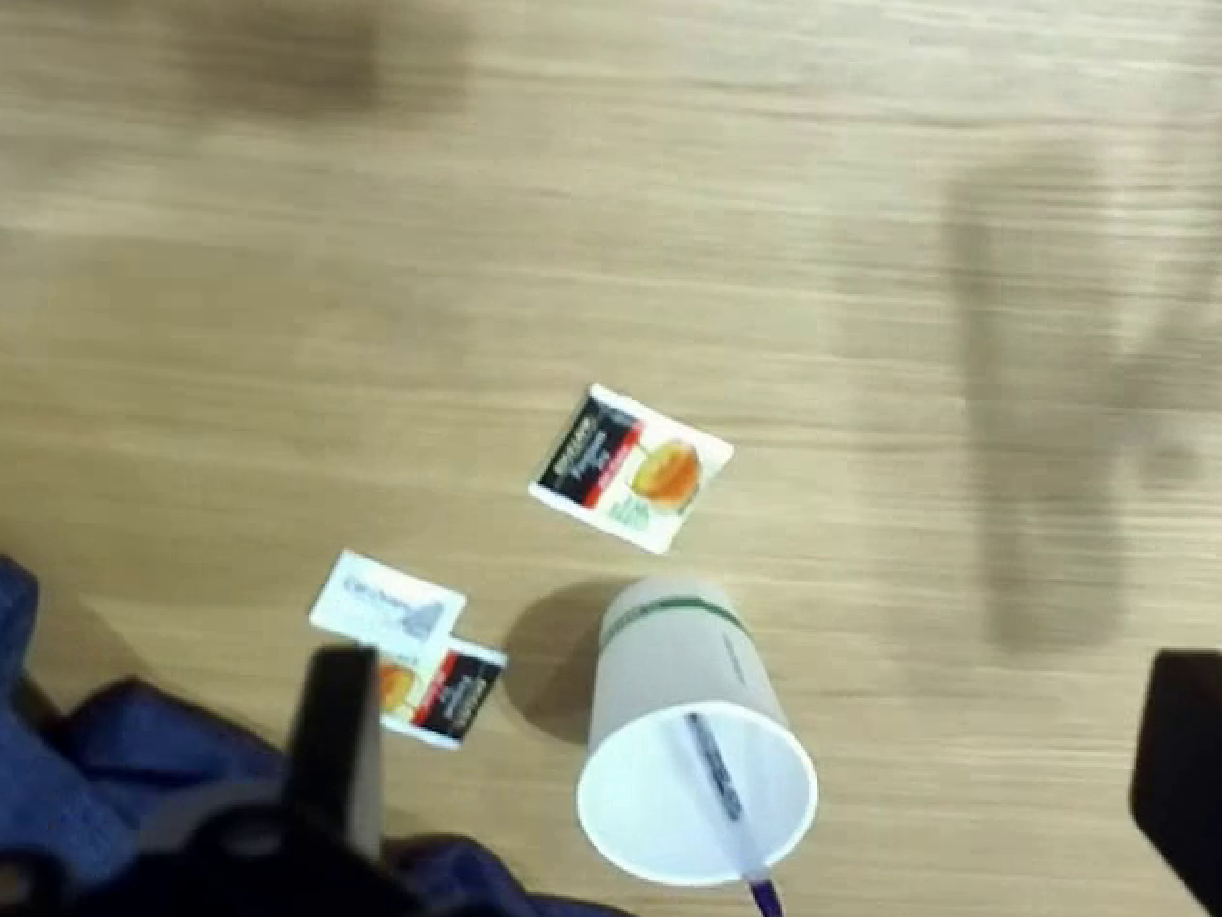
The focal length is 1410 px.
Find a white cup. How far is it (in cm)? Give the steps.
Pixel: (679, 660)
Endpoints: (684, 885), (726, 594)
Size in the image = √((726 - 684)² + (885 - 594)²) = 294 px
Physical size ≈ 11.9 cm
Depth = focal length · physical size / size in the image = 1410 · 11.9 / 294 = 57.1 cm
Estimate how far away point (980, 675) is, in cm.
62.1
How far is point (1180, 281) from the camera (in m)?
0.524
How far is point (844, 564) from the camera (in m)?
0.591
